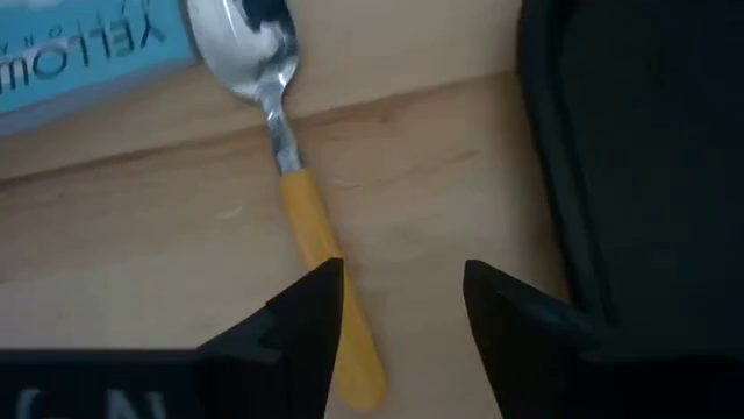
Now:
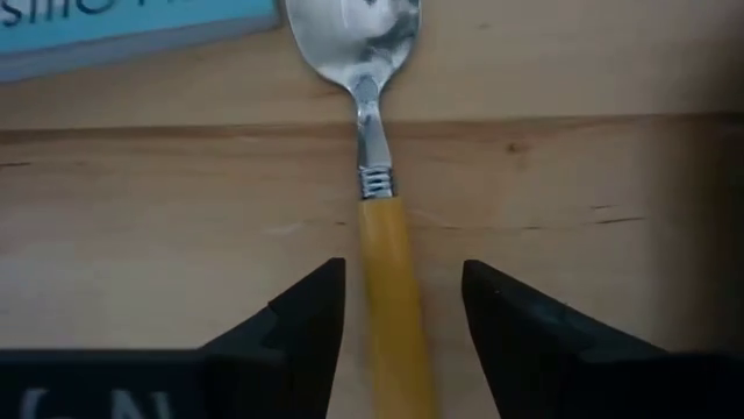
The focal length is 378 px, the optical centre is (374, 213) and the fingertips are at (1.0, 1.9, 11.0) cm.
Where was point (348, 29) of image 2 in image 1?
[246, 56]
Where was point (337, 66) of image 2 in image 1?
[245, 85]
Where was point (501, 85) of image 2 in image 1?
[368, 76]
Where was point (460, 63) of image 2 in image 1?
[337, 66]
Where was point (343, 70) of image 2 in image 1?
[250, 87]
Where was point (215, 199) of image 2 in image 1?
[172, 201]
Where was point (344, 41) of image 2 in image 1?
[246, 65]
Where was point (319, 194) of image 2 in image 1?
[250, 183]
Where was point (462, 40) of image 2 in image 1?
[335, 49]
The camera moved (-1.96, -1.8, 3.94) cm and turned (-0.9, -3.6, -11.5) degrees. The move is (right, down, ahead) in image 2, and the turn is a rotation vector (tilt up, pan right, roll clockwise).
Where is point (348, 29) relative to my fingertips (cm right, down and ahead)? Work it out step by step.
Same point in image 1: (246, 56)
Lens distortion: small
With the camera's turn undone = (246, 56) rotated by (0.9, 3.6, 11.5) degrees = (305, 32)
Shift in x = 305 - 348 = -43 px
Pixels from centre = 305 - 374 = -69 px
Depth = (focal length · move right - pixels from centre · move ahead) / shift = (378 · (-1.96) - (-69) · 3.94) / (-43) = (-740.88 - (-271.86)) / (-43) = -469.02 / (-43) = 10.9 cm
Right of the camera = (x - centre x) · depth / focal length = (348 - 374) · 10.9 / 378 = -0.7 cm
Down from the camera = (y - centre y) · depth / focal length = (29 - 213) · 10.9 / 378 = -5.3 cm
Offset = (right, down, depth) - fingertips = (-0.7, -5.3, 10.9) - (1.0, 1.9, 11.0) = (-1.7, -7.2, -0.1) cm
Between the fingers? no
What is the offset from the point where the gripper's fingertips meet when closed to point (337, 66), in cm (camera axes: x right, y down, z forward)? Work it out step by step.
Same point in image 1: (245, 85)
Lens distortion: small
With the camera's turn undone = (245, 85) rotated by (0.9, 3.6, 11.5) degrees = (298, 60)
Shift in x = 298 - 337 = -39 px
Pixels from centre = 298 - 374 = -76 px
Depth = (focal length · move right - pixels from centre · move ahead) / shift = (378 · (-1.96) - (-76) · 3.94) / (-39) = (-740.88 - (-299.44)) / (-39) = -441.44 / (-39) = 11.3 cm
Right of the camera = (x - centre x) · depth / focal length = (337 - 374) · 11.3 / 378 = -1.1 cm
Down from the camera = (y - centre y) · depth / focal length = (66 - 213) · 11.3 / 378 = -4.4 cm
Offset = (right, down, depth) - fingertips = (-1.1, -4.4, 11.3) - (1.0, 1.9, 11.0) = (-2.1, -6.3, 0.3) cm
Between the fingers? no
